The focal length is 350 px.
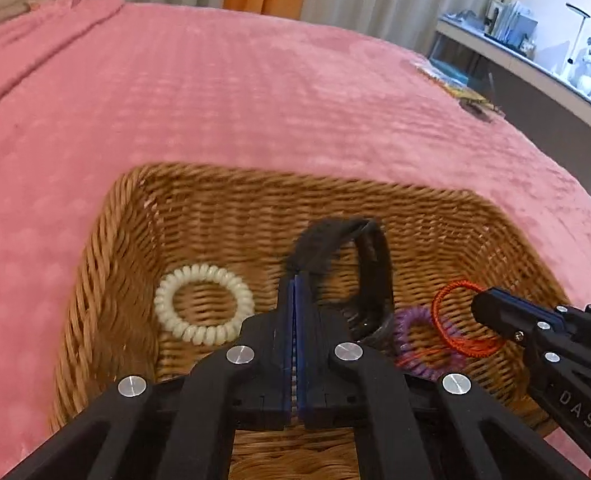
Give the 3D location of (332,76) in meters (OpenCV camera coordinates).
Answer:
(0.070, -0.309, 0.599)

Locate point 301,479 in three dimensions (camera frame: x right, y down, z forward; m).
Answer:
(0.003, 0.107, 0.126)

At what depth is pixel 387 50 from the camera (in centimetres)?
102.7

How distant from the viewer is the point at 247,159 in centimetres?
32.4

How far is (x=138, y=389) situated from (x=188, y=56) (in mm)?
594

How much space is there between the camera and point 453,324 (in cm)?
21.6

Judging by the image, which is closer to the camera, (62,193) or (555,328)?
(555,328)

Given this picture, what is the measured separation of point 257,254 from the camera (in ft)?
0.74

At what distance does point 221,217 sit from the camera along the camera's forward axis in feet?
0.69

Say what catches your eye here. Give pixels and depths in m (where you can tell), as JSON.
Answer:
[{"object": "black watch", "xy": [377, 272]}, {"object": "wicker basket", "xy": [117, 278], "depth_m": 0.143}, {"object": "purple coil tie", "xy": [404, 326]}, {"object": "pink bedspread", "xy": [184, 99], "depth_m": 0.392}, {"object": "white coil hair tie", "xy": [203, 306]}, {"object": "red cord bracelet", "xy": [450, 297]}]

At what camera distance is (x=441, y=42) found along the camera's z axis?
175.8 cm

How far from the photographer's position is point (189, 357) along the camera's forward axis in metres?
0.17

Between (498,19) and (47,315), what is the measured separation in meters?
2.44

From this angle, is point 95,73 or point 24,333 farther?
point 95,73

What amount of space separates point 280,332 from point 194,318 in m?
0.10

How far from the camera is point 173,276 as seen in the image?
7.46 inches

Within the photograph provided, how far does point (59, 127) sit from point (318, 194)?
0.29 m
